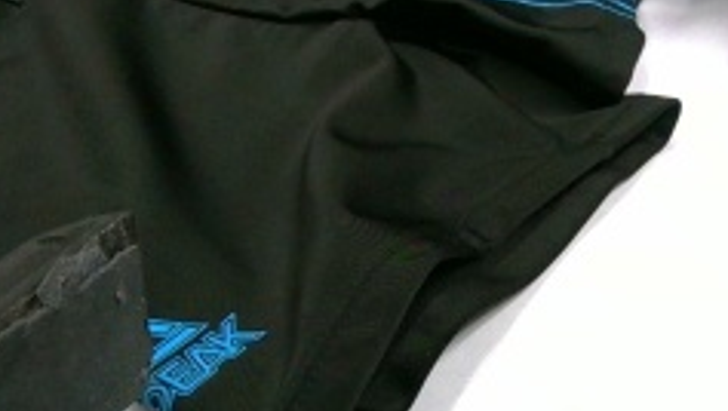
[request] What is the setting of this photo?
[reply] It is a close-up of a dark garment lying on a plain, pale surface.
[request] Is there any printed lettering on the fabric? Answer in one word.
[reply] Yes
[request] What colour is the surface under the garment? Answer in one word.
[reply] White
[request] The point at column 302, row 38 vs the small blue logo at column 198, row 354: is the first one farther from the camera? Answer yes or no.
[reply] yes
